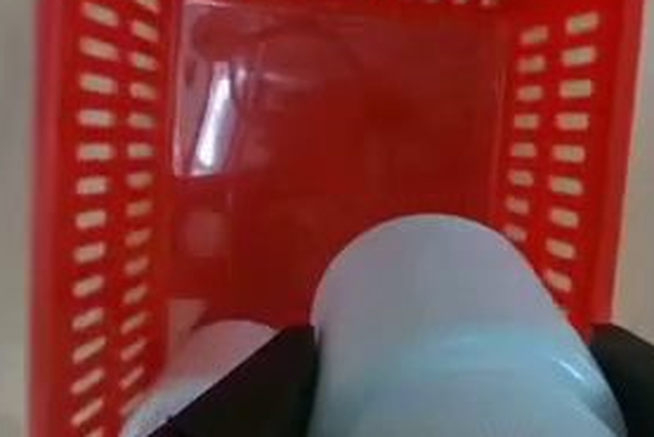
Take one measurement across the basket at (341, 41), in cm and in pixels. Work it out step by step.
Actual size ≈ 11.2 cm
Opposite edges: (37, 174), (619, 205)
Apparent size = √((619 - 37)² + (205 - 174)²) = 583 px
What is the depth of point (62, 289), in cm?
14.9
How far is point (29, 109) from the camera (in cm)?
19.5
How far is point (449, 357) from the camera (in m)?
0.080
